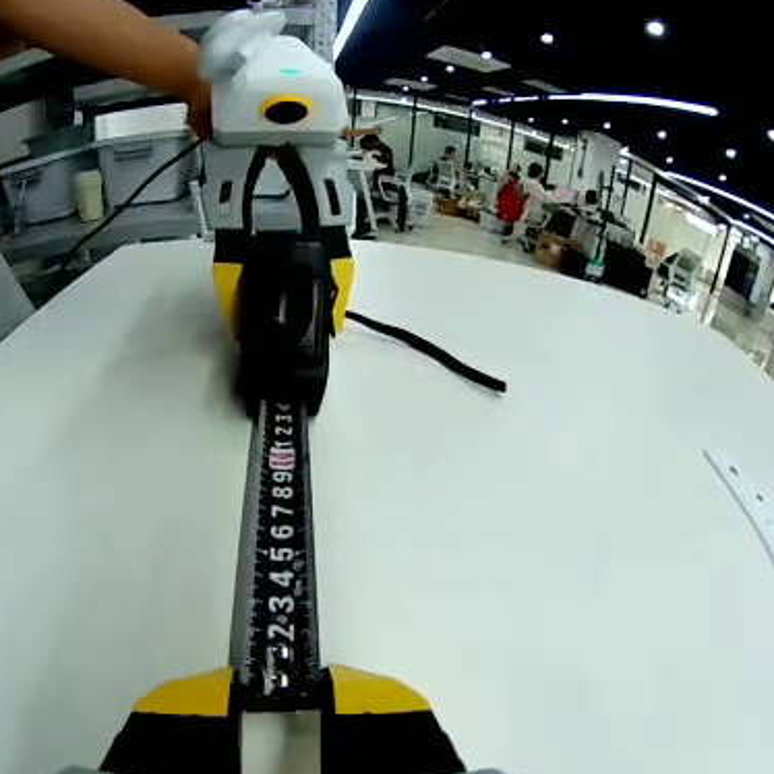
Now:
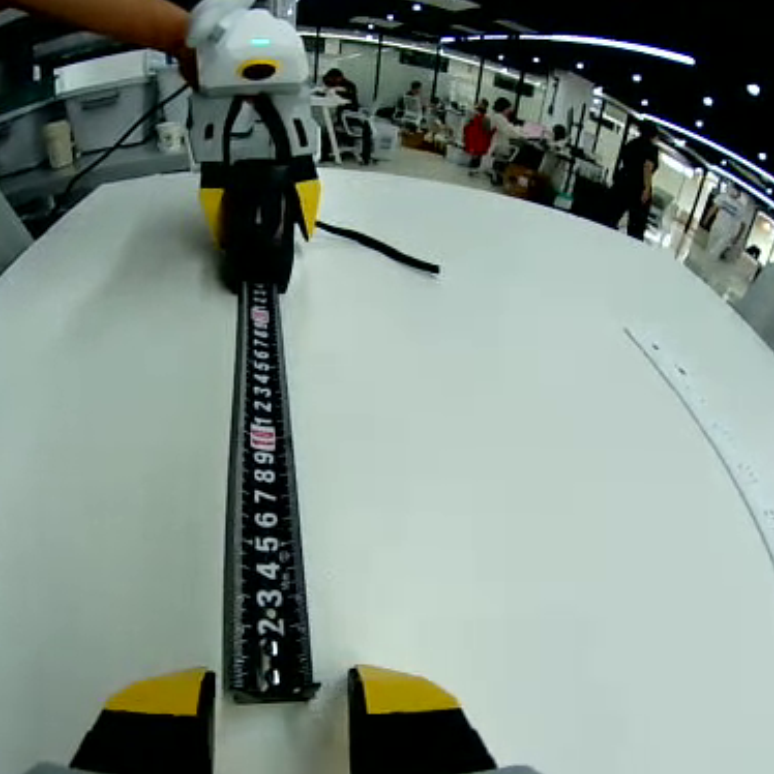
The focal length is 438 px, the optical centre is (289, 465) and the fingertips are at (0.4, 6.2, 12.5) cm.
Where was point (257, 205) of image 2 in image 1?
[281, 293]
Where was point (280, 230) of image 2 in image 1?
[311, 332]
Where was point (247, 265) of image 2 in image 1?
[260, 381]
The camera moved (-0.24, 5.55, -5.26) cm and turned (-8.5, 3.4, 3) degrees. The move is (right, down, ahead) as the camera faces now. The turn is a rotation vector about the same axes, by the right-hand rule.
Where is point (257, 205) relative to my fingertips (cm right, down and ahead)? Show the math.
Same point in image 1: (281, 293)
Lens distortion: too large to triangulate
Depth ≈ 24.5 cm
Right of the camera ≈ -2.0 cm
Down from the camera ≈ -16.6 cm
Offset = (right, down, depth) - fingertips = (-2.0, -16.6, 24.5) - (0.4, 6.2, 12.5) = (-2.4, -22.8, 12.0) cm
Between the fingers? no
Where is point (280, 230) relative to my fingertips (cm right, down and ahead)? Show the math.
Same point in image 1: (311, 332)
Lens distortion: too large to triangulate
Depth ≈ 25.3 cm
Right of the camera ≈ -0.6 cm
Down from the camera ≈ -15.1 cm
Offset = (right, down, depth) - fingertips = (-0.6, -15.1, 25.3) - (0.4, 6.2, 12.5) = (-1.0, -21.3, 12.8) cm
Between the fingers? no
